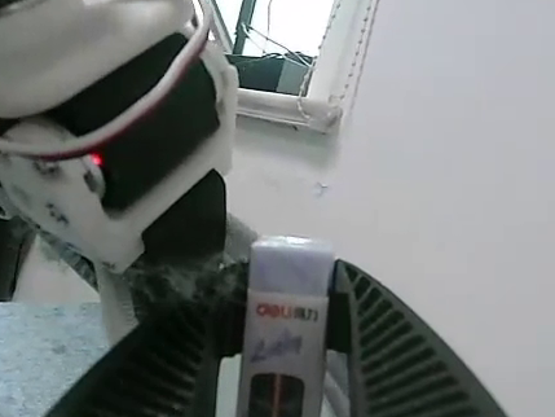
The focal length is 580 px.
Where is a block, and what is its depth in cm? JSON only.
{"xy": [281, 367], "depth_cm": 12.0}
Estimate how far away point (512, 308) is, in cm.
49.8
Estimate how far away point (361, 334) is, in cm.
10.5
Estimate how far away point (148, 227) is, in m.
0.135
